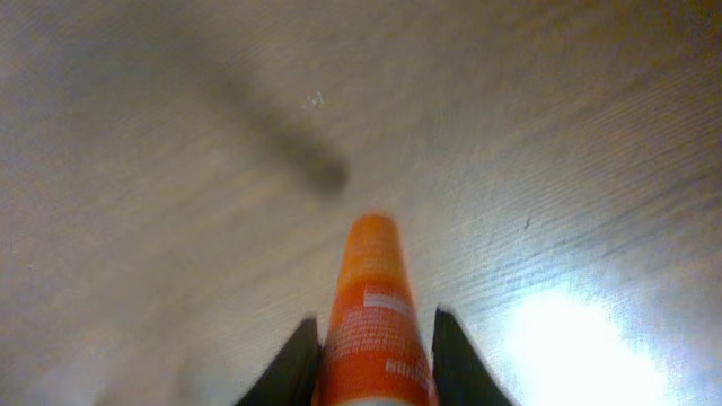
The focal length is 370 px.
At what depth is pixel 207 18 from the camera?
0.21 meters

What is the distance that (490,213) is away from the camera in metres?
0.22

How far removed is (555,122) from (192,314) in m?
0.26

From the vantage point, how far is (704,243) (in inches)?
8.66

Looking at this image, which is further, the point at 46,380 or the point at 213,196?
the point at 46,380

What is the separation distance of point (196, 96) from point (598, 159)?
243mm

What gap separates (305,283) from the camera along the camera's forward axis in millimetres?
237

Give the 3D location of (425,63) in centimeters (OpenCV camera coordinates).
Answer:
(3.9, -8.0, 21.1)

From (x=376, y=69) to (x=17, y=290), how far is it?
0.28 metres

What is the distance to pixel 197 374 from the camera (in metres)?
0.25

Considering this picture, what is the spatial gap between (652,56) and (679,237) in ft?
0.36

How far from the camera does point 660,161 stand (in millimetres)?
214

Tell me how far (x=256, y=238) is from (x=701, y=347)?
29.1 centimetres

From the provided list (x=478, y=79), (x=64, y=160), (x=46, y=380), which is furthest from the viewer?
(x=46, y=380)

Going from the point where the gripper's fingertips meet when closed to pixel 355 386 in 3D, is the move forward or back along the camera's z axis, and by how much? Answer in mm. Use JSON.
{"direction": "back", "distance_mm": 30}

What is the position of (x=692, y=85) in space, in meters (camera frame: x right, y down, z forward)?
(0.190, -0.066, 0.206)

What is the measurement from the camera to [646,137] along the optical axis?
8.33 inches

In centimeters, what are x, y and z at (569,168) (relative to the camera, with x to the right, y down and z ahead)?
(12.6, -2.0, 21.7)

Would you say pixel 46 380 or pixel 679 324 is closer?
pixel 679 324

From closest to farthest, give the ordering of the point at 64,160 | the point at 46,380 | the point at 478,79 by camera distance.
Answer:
the point at 478,79, the point at 64,160, the point at 46,380

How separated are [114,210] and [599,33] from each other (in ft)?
1.02

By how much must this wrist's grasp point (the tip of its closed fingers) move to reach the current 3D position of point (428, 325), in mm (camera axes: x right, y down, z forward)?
(46, 45, 142)

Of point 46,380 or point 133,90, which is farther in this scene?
point 46,380

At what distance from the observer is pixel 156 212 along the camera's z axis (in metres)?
0.23

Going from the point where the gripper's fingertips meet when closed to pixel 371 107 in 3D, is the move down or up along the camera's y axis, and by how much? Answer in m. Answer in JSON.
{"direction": "up", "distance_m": 0.090}

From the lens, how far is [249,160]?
226 mm

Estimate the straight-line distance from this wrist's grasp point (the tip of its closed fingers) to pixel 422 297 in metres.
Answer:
0.15
